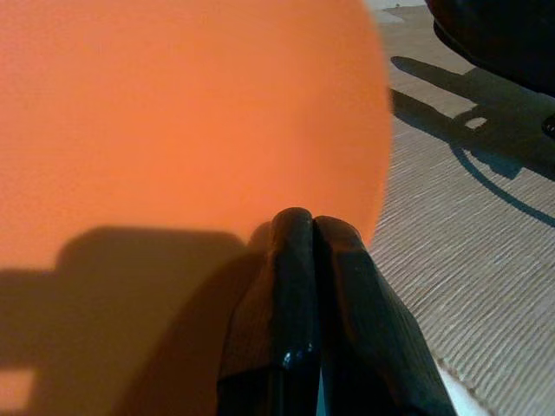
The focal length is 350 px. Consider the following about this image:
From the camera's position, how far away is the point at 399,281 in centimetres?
11.8

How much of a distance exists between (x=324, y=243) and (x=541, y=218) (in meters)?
0.128

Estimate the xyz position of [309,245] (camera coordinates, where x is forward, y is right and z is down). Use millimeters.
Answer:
(77, 6, 9)

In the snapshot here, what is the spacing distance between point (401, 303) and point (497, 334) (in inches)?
2.60

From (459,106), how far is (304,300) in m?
0.181

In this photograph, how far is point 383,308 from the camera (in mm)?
62

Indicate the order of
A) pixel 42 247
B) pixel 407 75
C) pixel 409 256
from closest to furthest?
pixel 42 247
pixel 409 256
pixel 407 75

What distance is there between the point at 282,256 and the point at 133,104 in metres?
0.071

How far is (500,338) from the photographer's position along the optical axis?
4.30 inches

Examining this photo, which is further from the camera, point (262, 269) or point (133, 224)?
point (133, 224)

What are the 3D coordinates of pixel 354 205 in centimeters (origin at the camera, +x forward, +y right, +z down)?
(13.4, 2.8, 0.0)

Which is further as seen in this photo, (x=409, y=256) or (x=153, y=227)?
(x=409, y=256)

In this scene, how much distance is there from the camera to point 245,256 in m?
0.103

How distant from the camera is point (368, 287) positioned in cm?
6.5

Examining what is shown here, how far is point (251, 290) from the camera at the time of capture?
70 millimetres

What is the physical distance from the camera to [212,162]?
113mm

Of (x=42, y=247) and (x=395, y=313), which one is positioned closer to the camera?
(x=395, y=313)

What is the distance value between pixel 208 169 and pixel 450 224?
9.7cm

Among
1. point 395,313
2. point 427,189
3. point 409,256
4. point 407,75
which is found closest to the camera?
point 395,313

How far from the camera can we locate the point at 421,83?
0.203m

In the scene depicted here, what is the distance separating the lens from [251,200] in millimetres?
112

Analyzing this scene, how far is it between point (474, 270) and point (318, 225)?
7.4 centimetres

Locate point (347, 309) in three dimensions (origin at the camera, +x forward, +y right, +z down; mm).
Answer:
(61, 12, 18)
